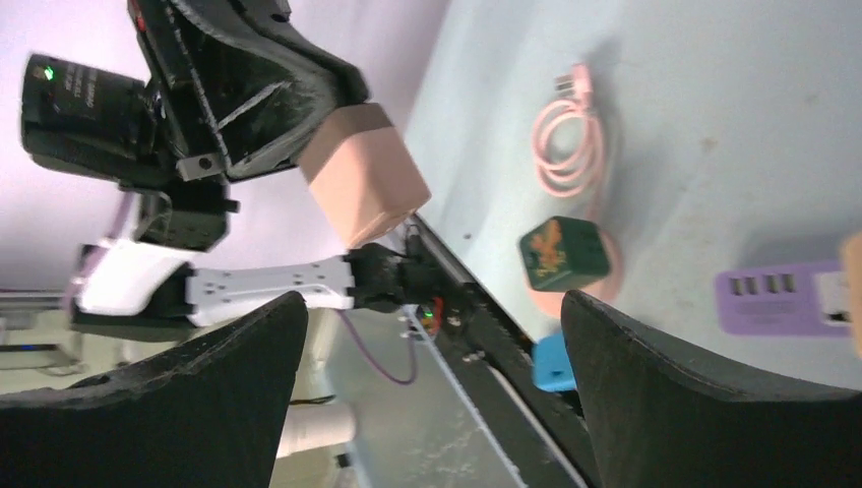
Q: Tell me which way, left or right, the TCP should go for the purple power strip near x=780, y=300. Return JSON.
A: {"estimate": "right"}
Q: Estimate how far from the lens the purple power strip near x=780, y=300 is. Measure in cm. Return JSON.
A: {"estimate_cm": 29.6}
